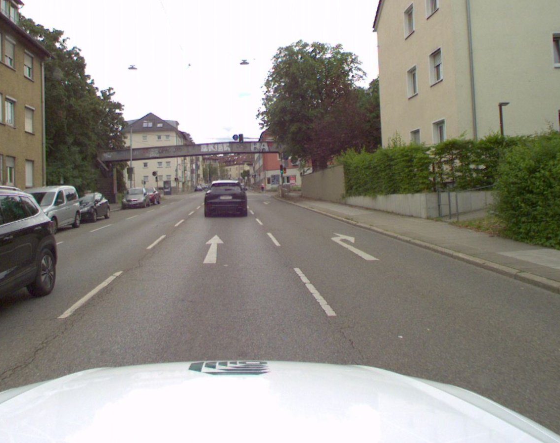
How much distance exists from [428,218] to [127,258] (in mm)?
10502

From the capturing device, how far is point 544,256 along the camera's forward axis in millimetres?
8934

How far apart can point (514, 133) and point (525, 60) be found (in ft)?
9.26

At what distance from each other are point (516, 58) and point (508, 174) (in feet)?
34.1

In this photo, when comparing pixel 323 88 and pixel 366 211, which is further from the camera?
pixel 323 88

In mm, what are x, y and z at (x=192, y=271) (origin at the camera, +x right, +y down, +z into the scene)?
(-1578, 847, 8339)

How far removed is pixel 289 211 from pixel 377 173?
554 centimetres

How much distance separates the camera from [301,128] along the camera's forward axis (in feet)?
118

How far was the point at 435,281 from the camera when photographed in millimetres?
7568

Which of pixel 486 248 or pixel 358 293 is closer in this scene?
pixel 358 293

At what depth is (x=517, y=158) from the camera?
10.7m

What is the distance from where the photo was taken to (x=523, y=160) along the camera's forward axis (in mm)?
10416

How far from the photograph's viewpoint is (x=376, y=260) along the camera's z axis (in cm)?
959

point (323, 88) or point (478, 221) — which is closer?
point (478, 221)

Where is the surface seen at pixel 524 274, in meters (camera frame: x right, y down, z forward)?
(3.53, 0.73, 7.67)

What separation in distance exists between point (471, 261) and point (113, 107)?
2230 inches

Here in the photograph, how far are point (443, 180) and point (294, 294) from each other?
611 inches

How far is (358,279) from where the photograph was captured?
768 centimetres

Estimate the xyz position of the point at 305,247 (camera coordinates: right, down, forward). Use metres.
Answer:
(0.51, 0.57, 11.41)

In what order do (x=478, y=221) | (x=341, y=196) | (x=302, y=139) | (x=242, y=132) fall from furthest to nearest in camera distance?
(x=242, y=132) → (x=302, y=139) → (x=341, y=196) → (x=478, y=221)

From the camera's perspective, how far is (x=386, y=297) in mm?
6635

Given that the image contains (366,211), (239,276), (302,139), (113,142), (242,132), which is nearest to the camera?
(239,276)

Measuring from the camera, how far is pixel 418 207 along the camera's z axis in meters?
17.3
